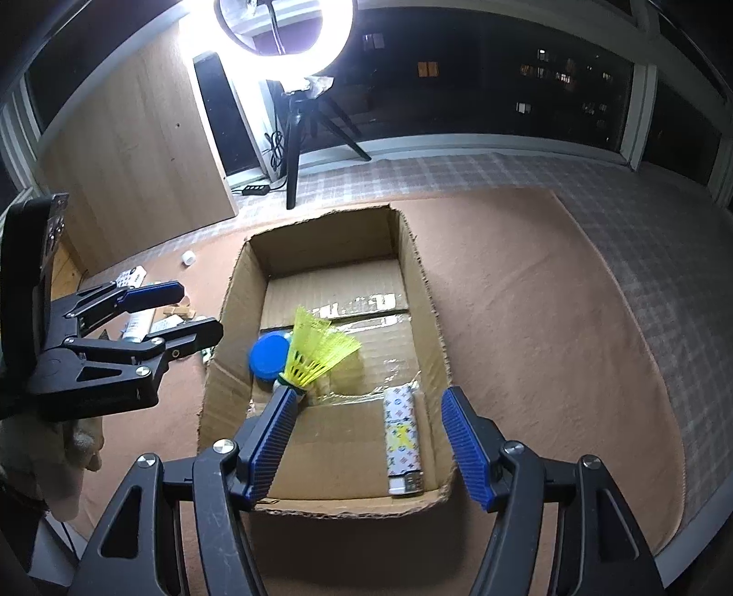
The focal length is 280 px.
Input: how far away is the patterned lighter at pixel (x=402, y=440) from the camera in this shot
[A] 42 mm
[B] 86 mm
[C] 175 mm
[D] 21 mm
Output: C
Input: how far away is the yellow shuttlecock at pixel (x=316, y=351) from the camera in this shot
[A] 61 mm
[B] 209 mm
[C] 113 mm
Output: B
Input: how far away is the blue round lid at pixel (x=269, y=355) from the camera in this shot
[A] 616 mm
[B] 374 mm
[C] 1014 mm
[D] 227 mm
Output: D
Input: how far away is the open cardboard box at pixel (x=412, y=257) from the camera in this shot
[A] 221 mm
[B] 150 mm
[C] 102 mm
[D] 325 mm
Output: A
